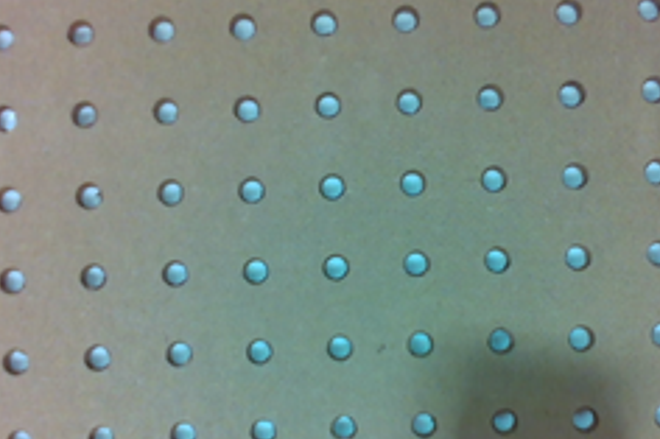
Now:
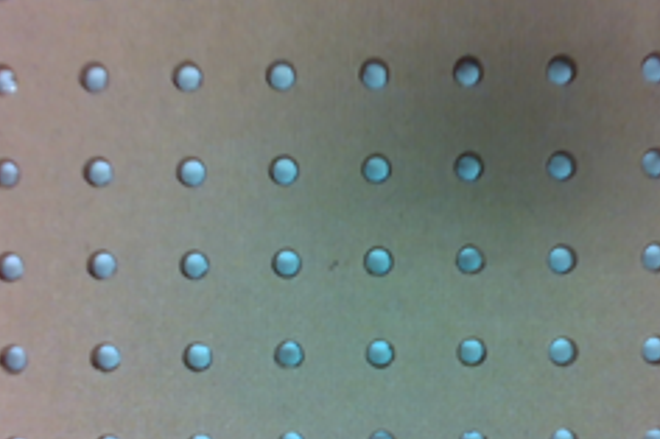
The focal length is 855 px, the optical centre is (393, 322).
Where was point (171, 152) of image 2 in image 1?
[239, 255]
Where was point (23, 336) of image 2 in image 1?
[111, 418]
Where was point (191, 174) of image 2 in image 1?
[255, 273]
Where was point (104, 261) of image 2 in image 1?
[181, 350]
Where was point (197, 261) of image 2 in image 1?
[261, 347]
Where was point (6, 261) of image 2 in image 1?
[95, 352]
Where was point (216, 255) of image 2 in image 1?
[278, 342]
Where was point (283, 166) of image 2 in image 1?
[335, 263]
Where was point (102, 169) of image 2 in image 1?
[178, 271]
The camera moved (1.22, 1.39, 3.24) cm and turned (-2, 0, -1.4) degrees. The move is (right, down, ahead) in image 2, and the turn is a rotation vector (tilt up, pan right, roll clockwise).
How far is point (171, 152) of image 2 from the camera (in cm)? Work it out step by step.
Same point in image 1: (239, 255)
Lens distortion: small
Corrected for the turn = (239, 255) rotated by (2, 0, 1.4) degrees = (241, 221)
Disparity in x = 241 − 171 = 70 px
Pixels from centre = 241 − 393 = -152 px
Depth = (focal length × move right − pixels from centre × move ahead) ÷ disparity = (855 × 1.22 − (-152) × 3.24) ÷ 70 = (1043.1 − (-492.48)) ÷ 70 = 1535.58 ÷ 70 = 21.9 cm
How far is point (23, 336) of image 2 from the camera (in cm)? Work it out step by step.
Same point in image 1: (111, 418)
Lens distortion: small
Corrected for the turn = (111, 418) rotated by (2, 0, 1.4) degrees = (110, 381)
Disparity in x = 110 − 23 = 87 px
Pixels from centre = 110 − 393 = -283 px
Depth = (focal length × move right − pixels from centre × move ahead) ÷ disparity = (855 × 1.22 − (-283) × 3.24) ÷ 87 = (1043.1 − (-916.92)) ÷ 87 = 1960.02 ÷ 87 = 22.5 cm
